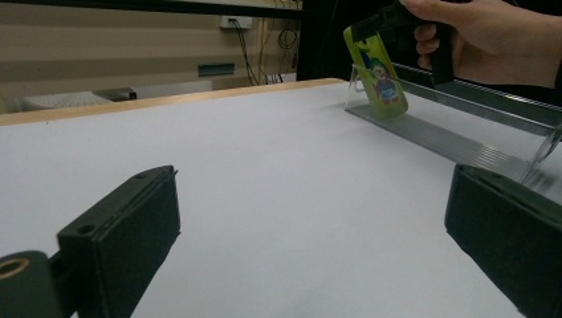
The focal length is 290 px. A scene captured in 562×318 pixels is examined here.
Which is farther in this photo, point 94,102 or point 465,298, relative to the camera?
point 94,102

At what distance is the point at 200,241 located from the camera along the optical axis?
0.658ft

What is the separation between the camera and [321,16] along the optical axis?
1417mm

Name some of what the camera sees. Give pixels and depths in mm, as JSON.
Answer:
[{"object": "rail", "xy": [452, 139], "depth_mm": 354}, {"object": "case", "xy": [377, 74], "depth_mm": 407}]

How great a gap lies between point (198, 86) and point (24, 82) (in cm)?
70.6

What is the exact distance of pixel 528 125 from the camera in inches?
11.73

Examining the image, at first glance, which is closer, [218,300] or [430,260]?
[218,300]

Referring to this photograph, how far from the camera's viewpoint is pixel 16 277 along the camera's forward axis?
0.05 metres

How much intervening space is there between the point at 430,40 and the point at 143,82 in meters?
1.34

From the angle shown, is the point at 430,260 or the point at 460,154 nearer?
the point at 430,260

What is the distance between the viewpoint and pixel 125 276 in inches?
2.49

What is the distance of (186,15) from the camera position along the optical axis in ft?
4.34

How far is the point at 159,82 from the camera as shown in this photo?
141.8 cm

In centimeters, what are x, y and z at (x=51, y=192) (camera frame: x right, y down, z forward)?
(-18.5, 2.7, 22.8)

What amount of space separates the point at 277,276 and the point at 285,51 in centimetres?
172.7

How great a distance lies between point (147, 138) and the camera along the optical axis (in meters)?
0.32

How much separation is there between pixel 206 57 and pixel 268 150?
132.4 cm

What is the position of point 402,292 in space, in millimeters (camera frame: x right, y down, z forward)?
(76, 85, 181)
